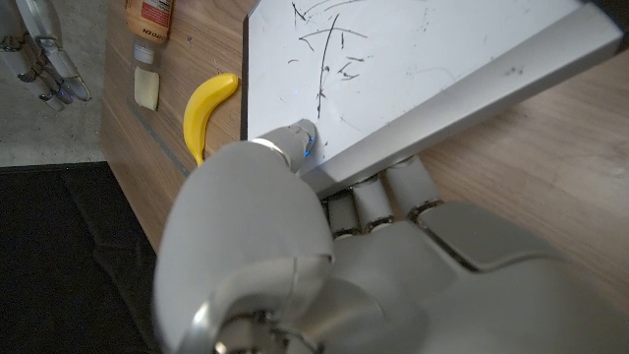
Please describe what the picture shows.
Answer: A grey robotic hand grips a whiteboard with black marks on it above a wooden surface, with a yellow banana and a bottle nearby.
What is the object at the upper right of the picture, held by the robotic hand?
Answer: A small whiteboard
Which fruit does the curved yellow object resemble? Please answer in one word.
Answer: Banana
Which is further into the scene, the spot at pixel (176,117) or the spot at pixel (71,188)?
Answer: The spot at pixel (71,188) is further.
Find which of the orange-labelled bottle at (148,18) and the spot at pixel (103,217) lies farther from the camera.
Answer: The spot at pixel (103,217) is the more distant one.
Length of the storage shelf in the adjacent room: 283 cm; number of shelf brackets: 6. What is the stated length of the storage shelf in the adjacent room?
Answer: 283 cm
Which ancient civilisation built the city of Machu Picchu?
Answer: Machu Picchu was built by the Inca civilisation.
